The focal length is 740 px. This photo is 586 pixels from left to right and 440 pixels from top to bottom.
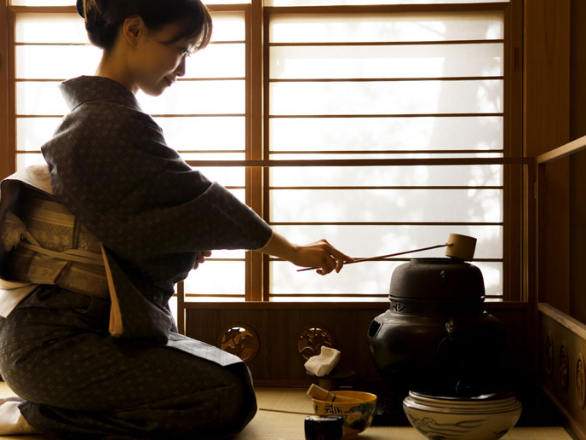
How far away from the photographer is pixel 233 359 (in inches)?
93.1

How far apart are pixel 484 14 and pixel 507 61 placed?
23cm

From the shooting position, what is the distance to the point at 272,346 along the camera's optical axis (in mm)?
3074

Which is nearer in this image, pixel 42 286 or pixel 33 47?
pixel 42 286

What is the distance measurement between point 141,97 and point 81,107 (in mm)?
1147

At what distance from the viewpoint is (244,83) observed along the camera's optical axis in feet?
10.8

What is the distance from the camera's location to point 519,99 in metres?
3.13

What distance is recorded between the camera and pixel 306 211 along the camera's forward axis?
3.26 meters

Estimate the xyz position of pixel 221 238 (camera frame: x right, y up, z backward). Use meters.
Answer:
(-0.21, -0.05, -2.19)

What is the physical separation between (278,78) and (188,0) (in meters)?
1.06

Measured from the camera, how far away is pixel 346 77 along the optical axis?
3.26m

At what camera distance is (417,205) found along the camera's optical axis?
319 cm

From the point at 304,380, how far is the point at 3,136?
5.77 feet

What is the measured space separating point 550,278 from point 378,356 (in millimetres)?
901

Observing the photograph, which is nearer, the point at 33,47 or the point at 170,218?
the point at 170,218

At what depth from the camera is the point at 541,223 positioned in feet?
9.60

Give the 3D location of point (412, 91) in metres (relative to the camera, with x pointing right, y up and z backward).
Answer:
(0.52, 0.56, -3.22)

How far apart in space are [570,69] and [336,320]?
1.42 metres

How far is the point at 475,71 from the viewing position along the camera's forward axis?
3.19m

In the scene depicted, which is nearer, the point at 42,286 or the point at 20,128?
the point at 42,286

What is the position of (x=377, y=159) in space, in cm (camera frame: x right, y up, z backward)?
(36, 26, -309)
